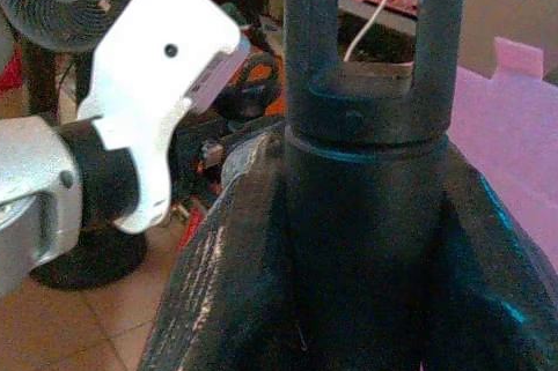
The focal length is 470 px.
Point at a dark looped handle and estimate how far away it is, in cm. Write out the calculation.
Pixel: (339, 103)
Edges: (286, 20), (460, 20)
Apparent span = 460 - 286 = 174 px
Real span ≈ 2.3 cm
Distance from the camera = focal length * real span / apparent span = 470 * 2.3 / 174 = 6.2 cm
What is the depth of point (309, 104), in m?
0.062
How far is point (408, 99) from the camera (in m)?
0.061
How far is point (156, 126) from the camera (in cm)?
16.9
